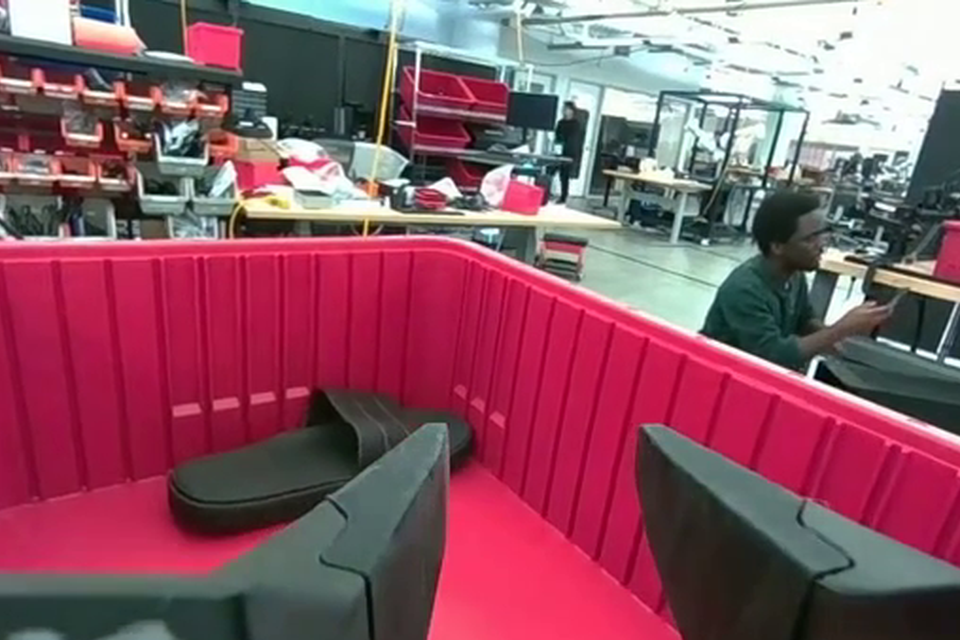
<question>With depth held fixed, what translation aligns the gripper with the black slide at (x=242, y=489) in m?</question>
<answer>left 0.196 / down 0.215</answer>
<question>How far to go forward till I'm level with the black slide at (x=242, y=489) in m?</question>
<answer>0.301</answer>
